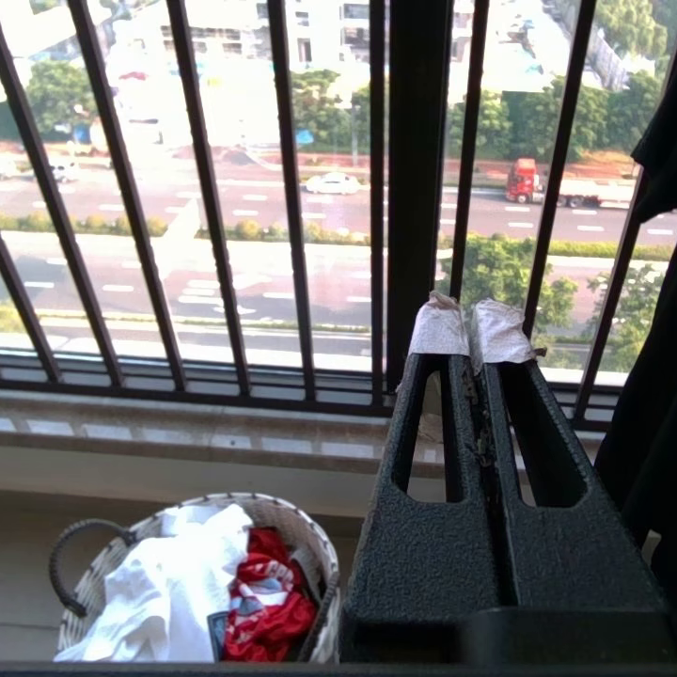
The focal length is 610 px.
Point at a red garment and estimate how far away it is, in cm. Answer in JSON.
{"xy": [272, 614], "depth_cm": 58.0}
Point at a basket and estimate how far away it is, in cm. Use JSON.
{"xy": [272, 513], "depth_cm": 69.3}
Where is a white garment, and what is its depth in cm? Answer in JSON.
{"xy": [167, 586], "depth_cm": 53.3}
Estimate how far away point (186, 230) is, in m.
1.036
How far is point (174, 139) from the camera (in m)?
0.931
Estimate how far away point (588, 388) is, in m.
1.241
